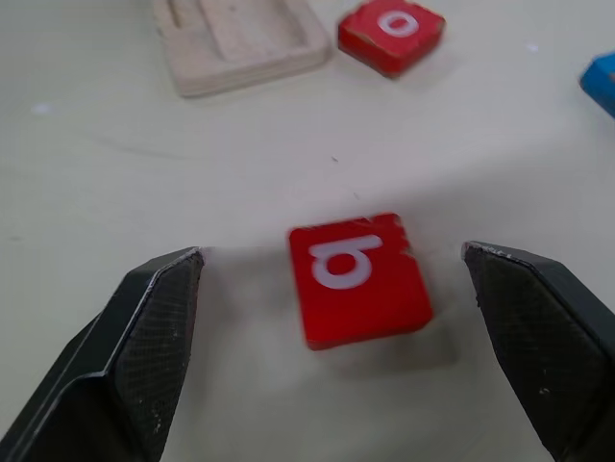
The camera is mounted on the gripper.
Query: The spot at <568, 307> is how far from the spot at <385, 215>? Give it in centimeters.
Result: 5.0
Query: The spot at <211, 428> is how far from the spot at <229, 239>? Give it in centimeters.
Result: 4.9
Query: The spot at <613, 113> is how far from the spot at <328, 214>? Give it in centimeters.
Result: 11.0
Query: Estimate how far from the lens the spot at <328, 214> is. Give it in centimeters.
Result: 11.5
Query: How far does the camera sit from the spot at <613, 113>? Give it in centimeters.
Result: 13.3
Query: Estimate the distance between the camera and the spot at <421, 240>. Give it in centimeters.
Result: 11.0
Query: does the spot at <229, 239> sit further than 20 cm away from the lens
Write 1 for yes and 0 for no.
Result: 0
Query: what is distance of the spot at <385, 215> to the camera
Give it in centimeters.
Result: 10.5
